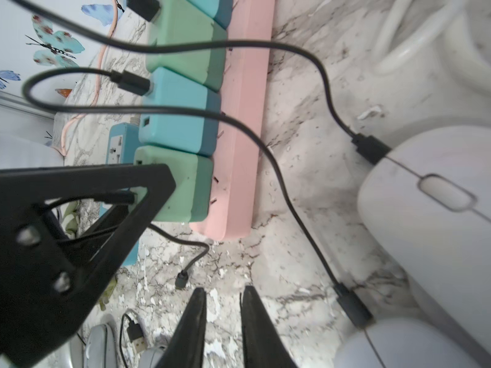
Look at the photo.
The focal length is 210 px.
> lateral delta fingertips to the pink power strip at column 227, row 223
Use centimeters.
Right 0.5 cm
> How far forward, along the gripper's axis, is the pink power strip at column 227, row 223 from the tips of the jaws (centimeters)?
4.0 cm
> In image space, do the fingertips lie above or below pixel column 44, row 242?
Below
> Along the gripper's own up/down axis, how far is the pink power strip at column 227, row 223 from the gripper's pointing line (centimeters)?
Up 1.1 cm
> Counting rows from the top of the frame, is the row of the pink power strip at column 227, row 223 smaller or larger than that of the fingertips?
Smaller
